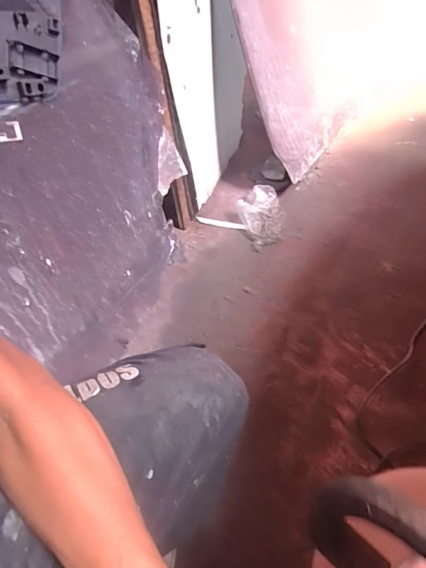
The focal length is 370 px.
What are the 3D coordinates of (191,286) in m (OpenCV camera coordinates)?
(-0.052, 0.005, 0.907)

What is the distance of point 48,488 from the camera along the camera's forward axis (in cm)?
28.9

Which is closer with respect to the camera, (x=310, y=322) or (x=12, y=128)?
(x=12, y=128)

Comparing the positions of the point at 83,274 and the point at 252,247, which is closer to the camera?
the point at 83,274

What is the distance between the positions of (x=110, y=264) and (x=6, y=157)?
213 mm

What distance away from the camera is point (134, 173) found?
2.041 feet

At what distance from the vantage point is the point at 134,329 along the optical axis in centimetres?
61.8

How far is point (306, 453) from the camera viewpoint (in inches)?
25.39

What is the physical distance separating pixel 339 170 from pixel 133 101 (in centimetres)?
76.8

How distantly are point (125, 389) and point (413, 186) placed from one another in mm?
1057

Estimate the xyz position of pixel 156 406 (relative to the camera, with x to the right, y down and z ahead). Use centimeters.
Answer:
(-5.7, 12.2, 37.3)

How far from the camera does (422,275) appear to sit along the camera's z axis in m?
0.869

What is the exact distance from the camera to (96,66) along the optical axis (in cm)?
56.8

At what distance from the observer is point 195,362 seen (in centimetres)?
41.1

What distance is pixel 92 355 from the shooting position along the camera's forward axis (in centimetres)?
60.8

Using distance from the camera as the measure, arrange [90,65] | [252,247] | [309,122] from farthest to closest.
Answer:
[309,122]
[252,247]
[90,65]

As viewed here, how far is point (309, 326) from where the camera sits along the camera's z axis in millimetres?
821

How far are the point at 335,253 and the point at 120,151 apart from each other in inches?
23.45

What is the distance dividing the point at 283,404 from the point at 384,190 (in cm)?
73.2

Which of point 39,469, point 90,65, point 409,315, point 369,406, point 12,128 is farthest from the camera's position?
point 409,315

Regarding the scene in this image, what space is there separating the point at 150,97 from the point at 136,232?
22.8 centimetres

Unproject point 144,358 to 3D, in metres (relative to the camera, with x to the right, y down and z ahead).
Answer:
(-0.077, 0.084, 0.425)

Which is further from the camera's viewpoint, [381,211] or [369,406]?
[381,211]
